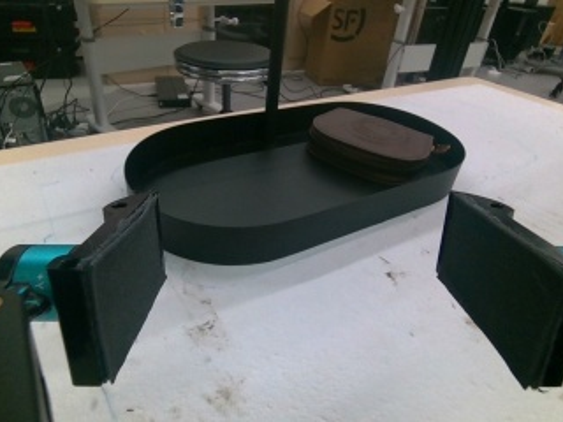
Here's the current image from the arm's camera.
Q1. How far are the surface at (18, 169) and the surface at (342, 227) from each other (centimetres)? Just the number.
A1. 26.2

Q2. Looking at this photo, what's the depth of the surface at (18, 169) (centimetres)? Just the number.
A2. 30.1

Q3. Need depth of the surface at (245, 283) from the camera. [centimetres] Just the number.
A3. 22.4

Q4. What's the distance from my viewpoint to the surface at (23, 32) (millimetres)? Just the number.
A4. 2046

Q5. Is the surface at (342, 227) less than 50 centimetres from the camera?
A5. Yes

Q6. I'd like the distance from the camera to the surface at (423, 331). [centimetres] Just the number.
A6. 20.9

